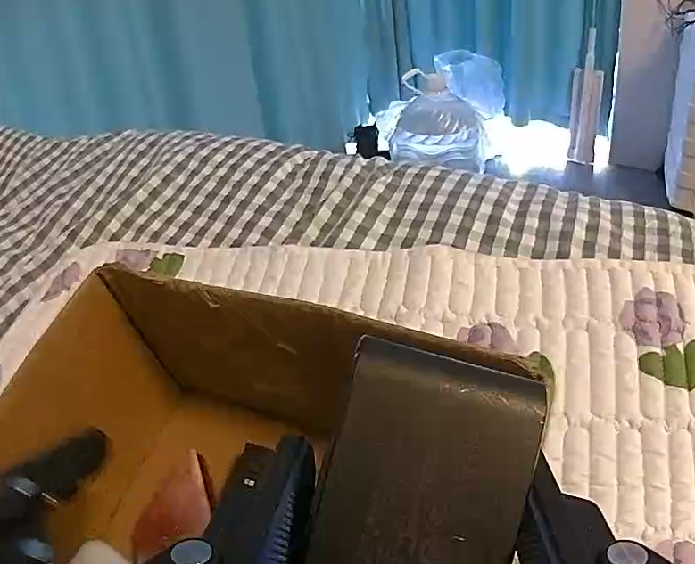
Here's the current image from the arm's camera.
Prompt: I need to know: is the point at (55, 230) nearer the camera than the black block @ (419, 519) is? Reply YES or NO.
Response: NO

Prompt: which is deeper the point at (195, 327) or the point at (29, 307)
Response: The point at (29, 307)

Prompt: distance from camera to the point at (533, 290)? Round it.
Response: 33 centimeters

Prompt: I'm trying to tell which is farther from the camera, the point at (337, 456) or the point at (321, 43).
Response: The point at (321, 43)

